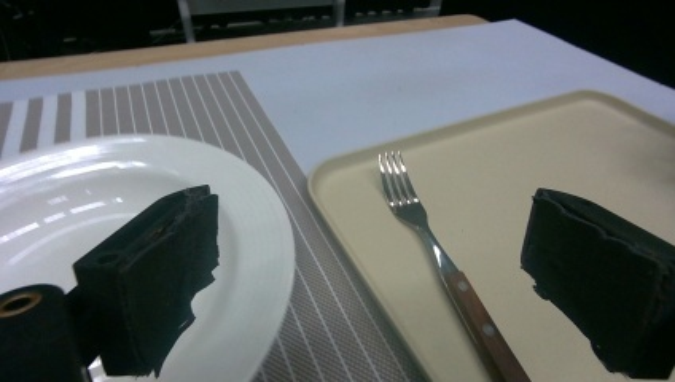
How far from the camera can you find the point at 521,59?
0.474 meters

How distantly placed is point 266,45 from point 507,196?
0.375 metres

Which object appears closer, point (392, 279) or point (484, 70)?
point (392, 279)

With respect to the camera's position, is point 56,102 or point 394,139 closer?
point 394,139

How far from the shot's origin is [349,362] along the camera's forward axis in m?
0.176

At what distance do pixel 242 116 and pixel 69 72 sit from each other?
0.244m

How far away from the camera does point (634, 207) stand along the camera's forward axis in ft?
0.901

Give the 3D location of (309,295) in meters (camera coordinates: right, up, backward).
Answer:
(-0.016, -0.060, -0.201)

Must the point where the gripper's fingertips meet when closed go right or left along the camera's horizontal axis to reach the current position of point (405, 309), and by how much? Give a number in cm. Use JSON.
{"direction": "right", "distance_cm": 2.9}

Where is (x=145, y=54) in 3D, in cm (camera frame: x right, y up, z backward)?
(-24.9, 17.7, -44.4)

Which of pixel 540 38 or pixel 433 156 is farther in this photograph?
pixel 540 38

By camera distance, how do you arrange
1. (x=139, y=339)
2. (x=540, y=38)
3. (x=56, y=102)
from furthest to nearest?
(x=540, y=38) → (x=56, y=102) → (x=139, y=339)

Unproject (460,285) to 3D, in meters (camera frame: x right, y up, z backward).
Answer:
(0.073, -0.056, -0.205)

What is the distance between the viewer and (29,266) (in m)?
0.192

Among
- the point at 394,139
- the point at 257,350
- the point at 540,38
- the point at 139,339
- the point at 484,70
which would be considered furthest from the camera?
the point at 540,38

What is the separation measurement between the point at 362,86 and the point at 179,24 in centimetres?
151.6

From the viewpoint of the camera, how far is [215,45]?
474mm

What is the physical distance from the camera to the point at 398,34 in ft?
1.684

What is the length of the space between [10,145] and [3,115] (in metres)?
0.051

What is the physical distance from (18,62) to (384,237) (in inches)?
18.96

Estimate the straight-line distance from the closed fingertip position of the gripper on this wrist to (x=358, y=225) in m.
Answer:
0.126

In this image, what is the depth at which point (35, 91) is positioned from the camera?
33.1 centimetres

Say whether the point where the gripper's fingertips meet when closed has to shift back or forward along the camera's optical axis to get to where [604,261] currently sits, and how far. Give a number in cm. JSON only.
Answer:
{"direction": "back", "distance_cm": 4.4}

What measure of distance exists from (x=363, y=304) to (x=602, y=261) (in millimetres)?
144

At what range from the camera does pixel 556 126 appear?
35.1 centimetres

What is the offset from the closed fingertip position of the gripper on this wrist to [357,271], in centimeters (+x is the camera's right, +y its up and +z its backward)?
(0.2, -4.0, -9.2)

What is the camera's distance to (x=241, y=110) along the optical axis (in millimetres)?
333
